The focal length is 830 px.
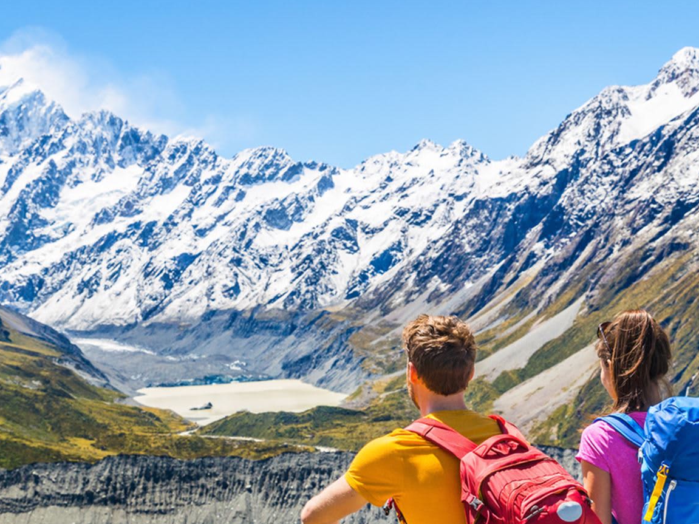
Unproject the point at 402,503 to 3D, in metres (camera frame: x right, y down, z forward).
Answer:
(0.41, 1.90, 6.37)

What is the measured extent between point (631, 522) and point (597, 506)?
1.55 ft

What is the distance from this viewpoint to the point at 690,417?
24.1 ft

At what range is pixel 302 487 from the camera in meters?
72.5

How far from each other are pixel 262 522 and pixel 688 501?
67184 millimetres

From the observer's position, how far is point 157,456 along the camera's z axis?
72968 millimetres

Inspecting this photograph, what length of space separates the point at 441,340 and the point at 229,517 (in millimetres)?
68021

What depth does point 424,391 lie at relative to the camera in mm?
7022

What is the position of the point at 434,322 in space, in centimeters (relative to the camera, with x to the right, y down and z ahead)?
(68, 52, 687)

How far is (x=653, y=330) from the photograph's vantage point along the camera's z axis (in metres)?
8.20

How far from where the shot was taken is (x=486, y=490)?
609cm

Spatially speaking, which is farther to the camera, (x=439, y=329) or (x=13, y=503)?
(x=13, y=503)

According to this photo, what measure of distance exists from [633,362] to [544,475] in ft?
7.93

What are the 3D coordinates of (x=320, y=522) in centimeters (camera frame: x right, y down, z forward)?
(-25, 218, 673)

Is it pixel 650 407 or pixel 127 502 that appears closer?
pixel 650 407

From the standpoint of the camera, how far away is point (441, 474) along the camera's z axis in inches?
249

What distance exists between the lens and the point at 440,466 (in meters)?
6.31

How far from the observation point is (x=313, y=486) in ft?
239

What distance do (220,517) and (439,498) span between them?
68.1 meters

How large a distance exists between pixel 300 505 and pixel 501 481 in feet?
221

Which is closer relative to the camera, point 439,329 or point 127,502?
point 439,329
